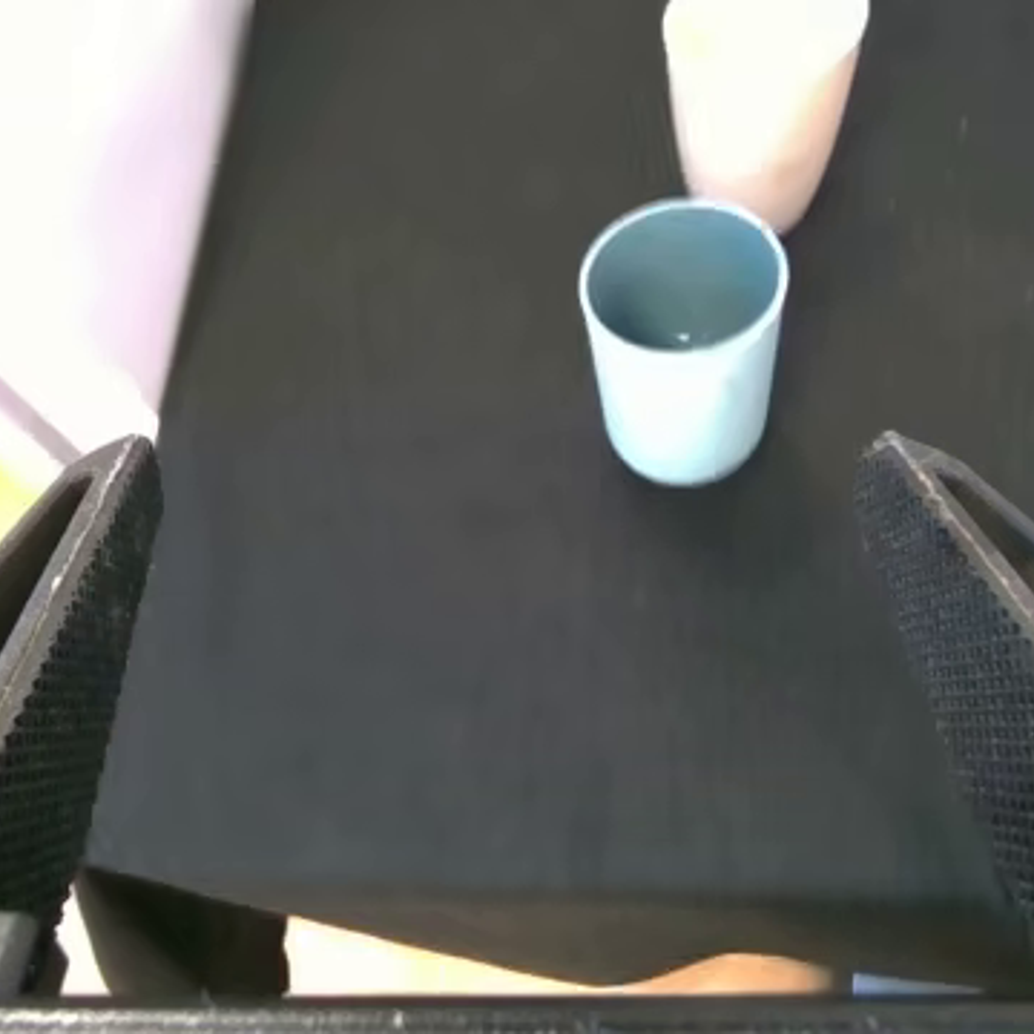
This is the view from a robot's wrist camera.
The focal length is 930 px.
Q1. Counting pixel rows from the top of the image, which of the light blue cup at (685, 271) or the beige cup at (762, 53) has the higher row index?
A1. the light blue cup

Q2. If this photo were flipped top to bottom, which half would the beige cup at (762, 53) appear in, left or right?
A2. right

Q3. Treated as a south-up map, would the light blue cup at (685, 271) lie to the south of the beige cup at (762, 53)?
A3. no

